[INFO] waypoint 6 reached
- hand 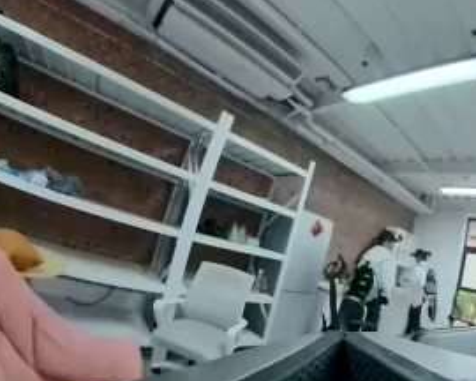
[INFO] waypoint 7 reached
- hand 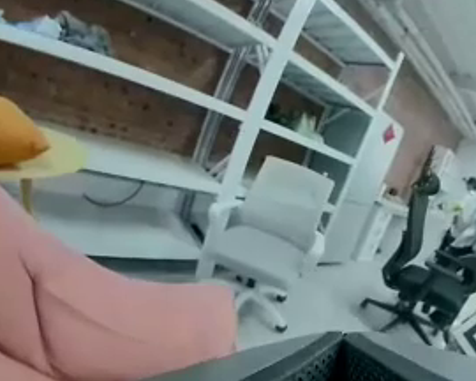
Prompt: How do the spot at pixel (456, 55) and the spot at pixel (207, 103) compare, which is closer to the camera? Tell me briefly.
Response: The spot at pixel (207, 103), by the look of it.

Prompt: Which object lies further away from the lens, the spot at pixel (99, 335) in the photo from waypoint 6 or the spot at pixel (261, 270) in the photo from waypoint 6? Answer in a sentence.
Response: My answer is the spot at pixel (261, 270) in the photo from waypoint 6.

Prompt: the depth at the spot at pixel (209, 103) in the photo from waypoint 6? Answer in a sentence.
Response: Its depth is about 2.86 meters.

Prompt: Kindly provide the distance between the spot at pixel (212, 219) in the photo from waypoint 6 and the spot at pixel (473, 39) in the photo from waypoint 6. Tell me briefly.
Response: Approximately 2.62 meters.

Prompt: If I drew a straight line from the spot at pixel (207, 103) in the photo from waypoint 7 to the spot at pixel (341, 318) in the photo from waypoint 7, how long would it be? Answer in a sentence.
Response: I'd say 1.58 meters.

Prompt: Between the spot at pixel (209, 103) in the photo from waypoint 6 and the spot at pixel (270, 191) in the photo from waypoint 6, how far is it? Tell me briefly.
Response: Estimated: 1.21 meters.

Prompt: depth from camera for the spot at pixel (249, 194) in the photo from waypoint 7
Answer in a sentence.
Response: I'd estimate 1.61 meters.

